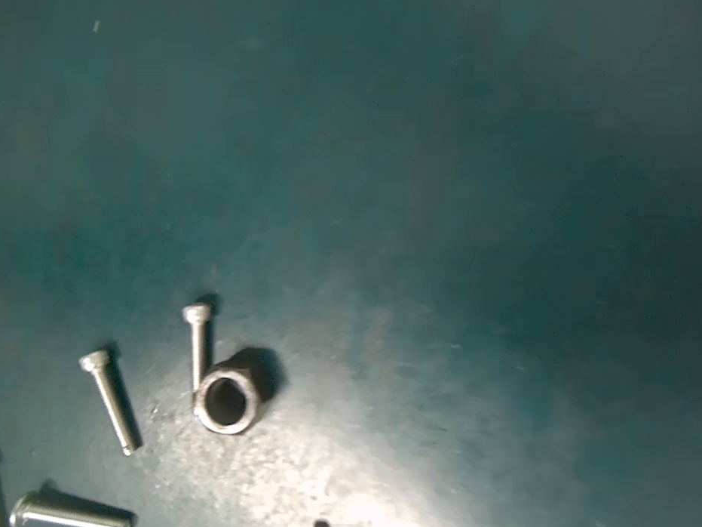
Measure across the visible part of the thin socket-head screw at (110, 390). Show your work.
Physical size ≈ 3.5 cm
Endpoints: (91, 353), (138, 446)
Size in pixels = √((138 − 91)² + (446 − 353)²) = 104 px
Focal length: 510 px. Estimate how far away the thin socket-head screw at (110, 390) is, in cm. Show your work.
Distance from the camera = focal length × physical size / size in pixels = 510 × 3.5 / 104 = 17.2 cm
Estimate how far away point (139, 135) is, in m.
0.180
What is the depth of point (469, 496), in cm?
17.4
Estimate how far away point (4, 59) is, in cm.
18.4
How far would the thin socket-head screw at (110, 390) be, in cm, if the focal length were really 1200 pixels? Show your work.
Distance from the camera = focal length × physical size / size in pixels = 1200 × 3.5 / 104 = 40.4 cm
